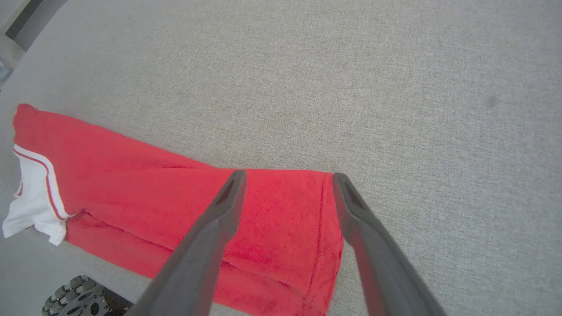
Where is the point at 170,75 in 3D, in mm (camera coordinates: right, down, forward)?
(-144, -106, 278)

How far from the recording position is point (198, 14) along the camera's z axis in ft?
1.023

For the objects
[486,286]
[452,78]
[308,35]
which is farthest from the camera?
[308,35]

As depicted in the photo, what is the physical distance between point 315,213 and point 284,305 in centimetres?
7.8

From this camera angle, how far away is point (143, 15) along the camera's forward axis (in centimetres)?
34.3

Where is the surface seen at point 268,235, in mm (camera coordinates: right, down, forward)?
(-12, 68, 188)

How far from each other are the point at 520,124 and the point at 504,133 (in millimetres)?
18

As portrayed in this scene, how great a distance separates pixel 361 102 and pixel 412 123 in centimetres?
5.1

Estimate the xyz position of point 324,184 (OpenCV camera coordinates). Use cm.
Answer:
(3.6, 2.4, 18.4)

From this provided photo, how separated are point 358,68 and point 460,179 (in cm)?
14.1

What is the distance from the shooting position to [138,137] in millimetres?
259

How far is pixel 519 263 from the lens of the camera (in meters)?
0.154

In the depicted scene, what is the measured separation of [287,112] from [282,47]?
0.297 ft

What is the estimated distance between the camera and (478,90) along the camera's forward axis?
0.197m

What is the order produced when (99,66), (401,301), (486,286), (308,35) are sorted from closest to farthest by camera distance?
1. (401,301)
2. (486,286)
3. (308,35)
4. (99,66)

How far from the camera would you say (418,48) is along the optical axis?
0.738 ft

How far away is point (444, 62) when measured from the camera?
21.3 centimetres

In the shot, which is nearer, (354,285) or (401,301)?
(401,301)

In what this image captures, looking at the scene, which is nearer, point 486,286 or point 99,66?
point 486,286

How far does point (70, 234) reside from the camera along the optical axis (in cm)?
23.4

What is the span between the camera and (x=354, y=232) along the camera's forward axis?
0.078 meters

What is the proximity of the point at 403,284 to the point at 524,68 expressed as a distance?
0.272 m
